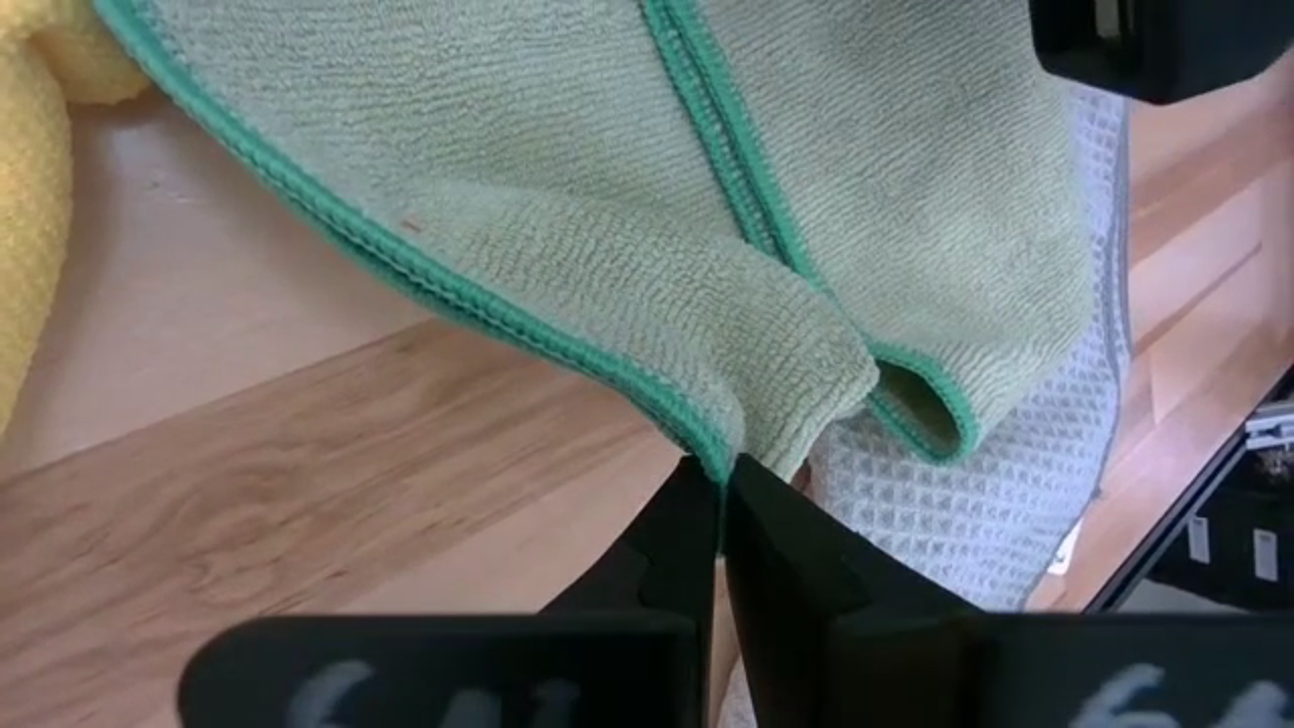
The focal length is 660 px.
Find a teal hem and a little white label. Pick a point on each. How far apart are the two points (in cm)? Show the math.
Teal hem: pixel (389, 255), depth ≈ 10.3 cm
Little white label: pixel (1264, 538), depth ≈ 50.6 cm
Offset in the image plane ≈ 54.1 cm
Depth offset = 50.6 - 10.3 = 40.3 cm
Total distance = √(offset in the image plane² + depth offset²) = √(54.1² + 40.3²) = 67.5 cm
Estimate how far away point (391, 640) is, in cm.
3.5
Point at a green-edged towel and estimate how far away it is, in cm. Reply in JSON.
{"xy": [730, 195], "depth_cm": 16.0}
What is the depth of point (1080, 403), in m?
0.239
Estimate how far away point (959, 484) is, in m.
0.196
